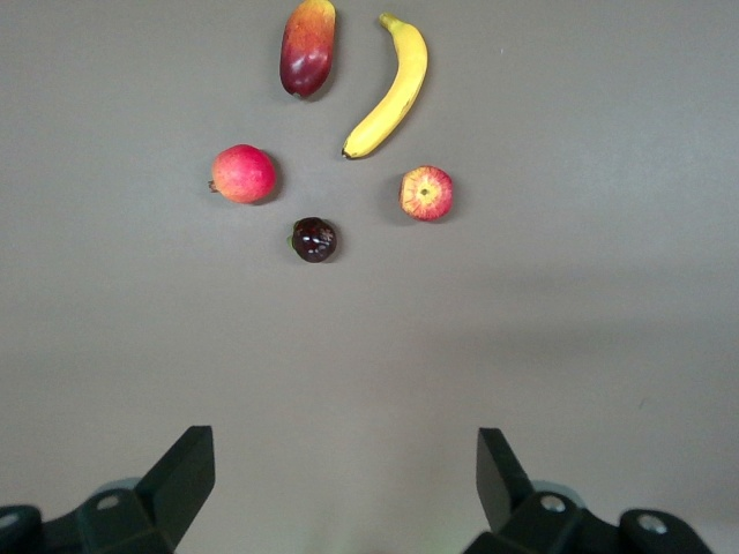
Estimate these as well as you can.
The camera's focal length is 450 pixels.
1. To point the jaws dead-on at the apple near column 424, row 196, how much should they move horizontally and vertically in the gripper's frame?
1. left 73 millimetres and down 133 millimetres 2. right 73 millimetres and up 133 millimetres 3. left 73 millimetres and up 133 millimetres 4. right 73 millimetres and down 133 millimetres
2. right 73 millimetres and up 133 millimetres
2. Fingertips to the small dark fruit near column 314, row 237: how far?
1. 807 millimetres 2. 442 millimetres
2. 442 millimetres
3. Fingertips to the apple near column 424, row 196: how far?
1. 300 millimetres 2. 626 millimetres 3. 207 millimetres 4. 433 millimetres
4. 433 millimetres
